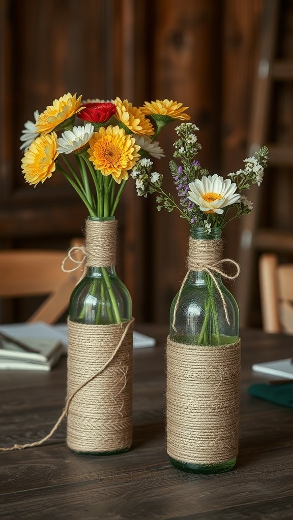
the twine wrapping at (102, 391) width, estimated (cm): 8.1
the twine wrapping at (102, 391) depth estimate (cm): 146.6
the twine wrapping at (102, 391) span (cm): 16.2
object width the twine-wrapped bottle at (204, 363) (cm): 8.6
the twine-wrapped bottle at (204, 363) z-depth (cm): 139.4
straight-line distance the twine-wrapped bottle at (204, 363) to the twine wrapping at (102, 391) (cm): 15.1
